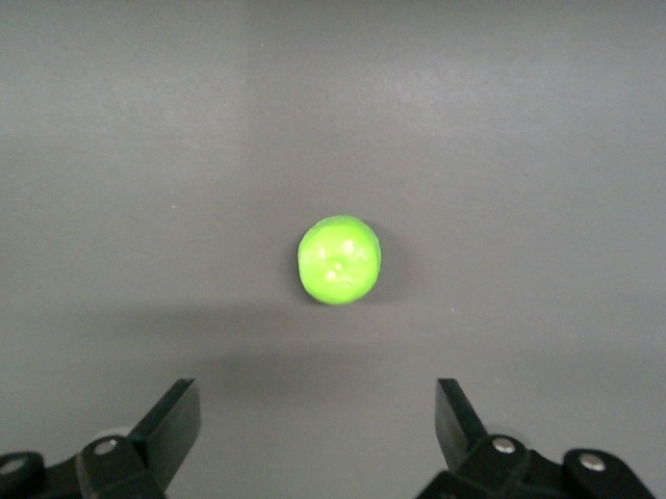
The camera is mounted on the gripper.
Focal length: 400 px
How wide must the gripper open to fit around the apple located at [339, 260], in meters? 0.073 meters.
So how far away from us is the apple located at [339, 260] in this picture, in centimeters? 33.1 centimeters.
